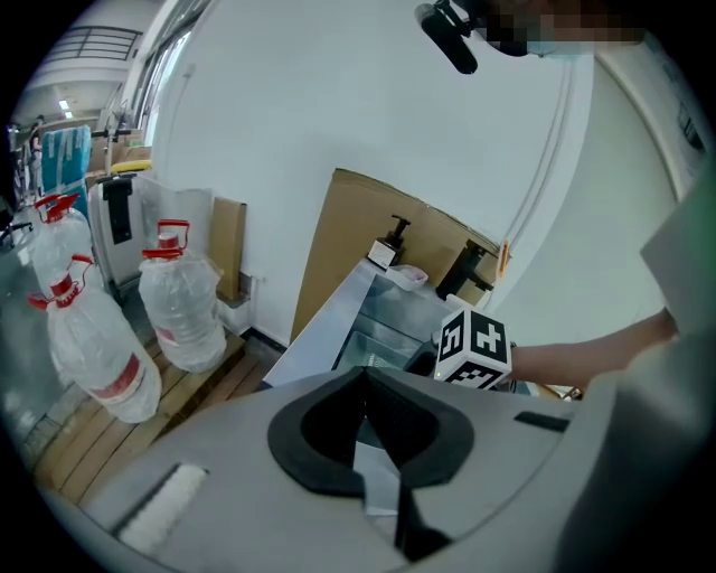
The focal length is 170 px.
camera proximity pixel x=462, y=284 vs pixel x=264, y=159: Pixel x=462, y=284
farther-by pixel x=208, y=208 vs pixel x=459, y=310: 40.4cm
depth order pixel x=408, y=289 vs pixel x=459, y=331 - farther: Pixel x=408, y=289
